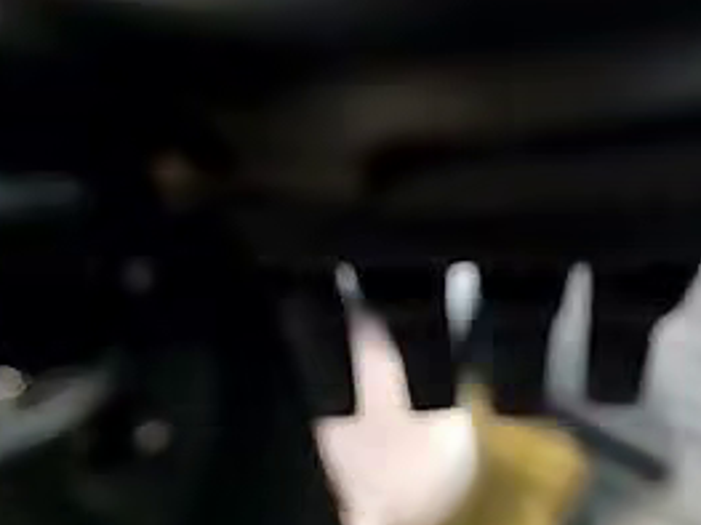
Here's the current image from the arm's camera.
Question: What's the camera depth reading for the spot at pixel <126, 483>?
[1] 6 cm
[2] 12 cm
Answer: [1] 6 cm

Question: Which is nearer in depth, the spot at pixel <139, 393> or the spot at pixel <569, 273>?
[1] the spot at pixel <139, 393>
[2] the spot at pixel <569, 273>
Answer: [1] the spot at pixel <139, 393>

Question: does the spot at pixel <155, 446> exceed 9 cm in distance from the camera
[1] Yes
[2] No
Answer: [2] No

